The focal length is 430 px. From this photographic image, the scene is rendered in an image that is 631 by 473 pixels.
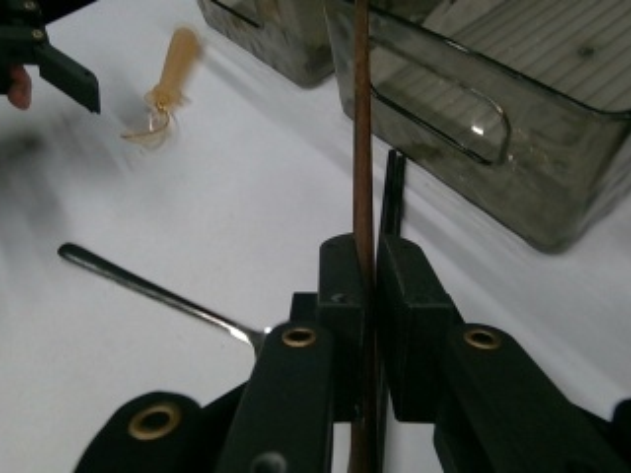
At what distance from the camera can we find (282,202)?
0.754 feet

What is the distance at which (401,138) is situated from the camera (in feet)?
0.72

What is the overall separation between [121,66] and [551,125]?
333mm

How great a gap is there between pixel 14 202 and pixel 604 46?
1.238 ft

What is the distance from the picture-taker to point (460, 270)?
18.5cm

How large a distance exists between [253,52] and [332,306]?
0.933ft

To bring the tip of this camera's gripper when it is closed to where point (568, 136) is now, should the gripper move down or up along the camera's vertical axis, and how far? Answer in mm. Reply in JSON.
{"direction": "up", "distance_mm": 39}

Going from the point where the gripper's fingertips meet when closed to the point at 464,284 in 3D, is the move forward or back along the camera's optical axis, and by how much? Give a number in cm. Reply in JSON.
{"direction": "forward", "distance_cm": 6.9}

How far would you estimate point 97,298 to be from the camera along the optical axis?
0.22 metres

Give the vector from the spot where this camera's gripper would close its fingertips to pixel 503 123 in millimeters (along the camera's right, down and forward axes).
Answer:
(58, -48, 42)

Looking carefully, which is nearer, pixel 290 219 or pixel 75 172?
pixel 290 219

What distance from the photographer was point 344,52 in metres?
0.21

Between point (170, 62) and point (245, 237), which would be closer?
point (245, 237)

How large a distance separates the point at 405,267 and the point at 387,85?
144 millimetres

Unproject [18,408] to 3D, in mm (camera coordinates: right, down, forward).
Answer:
(-133, 77, 193)

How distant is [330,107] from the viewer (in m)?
0.27

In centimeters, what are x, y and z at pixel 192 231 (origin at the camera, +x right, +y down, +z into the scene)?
(-6.6, -0.3, 23.2)

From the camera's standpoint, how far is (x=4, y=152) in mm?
314

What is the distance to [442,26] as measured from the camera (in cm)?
27.4

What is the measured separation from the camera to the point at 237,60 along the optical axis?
322mm

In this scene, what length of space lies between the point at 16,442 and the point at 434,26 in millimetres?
312

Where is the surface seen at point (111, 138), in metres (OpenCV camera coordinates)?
(-0.141, -0.067, 0.297)

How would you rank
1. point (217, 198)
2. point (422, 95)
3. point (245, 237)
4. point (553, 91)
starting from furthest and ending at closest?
point (217, 198) → point (245, 237) → point (422, 95) → point (553, 91)

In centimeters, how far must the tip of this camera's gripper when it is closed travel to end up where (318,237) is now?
10.0

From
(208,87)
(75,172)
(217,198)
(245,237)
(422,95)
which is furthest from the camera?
(208,87)

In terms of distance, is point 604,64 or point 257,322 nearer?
point 257,322

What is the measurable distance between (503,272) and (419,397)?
123mm
